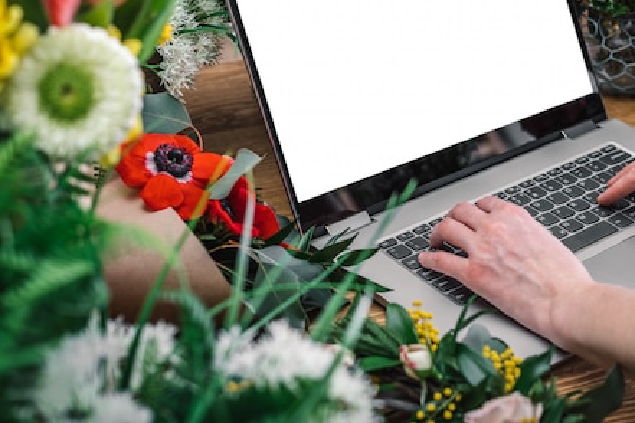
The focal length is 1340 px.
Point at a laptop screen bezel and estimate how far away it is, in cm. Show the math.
Location: (579, 105)
Opposite edges: (242, 53), (591, 65)
Size in the image = sqrt((591 - 242)**2 + (65 - 53)**2) = 349 px
Physical size ~ 34.0 cm
Depth = focal length * physical size / size in the image = 1340 * 34.0 / 349 = 130.5 cm
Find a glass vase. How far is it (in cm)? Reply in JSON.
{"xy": [634, 49], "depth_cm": 138.0}
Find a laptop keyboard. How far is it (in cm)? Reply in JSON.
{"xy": [549, 207], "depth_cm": 118.4}
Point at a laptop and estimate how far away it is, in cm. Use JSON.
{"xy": [442, 95], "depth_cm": 122.5}
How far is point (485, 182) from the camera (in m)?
1.232
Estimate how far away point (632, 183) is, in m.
1.166
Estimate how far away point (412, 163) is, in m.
1.201
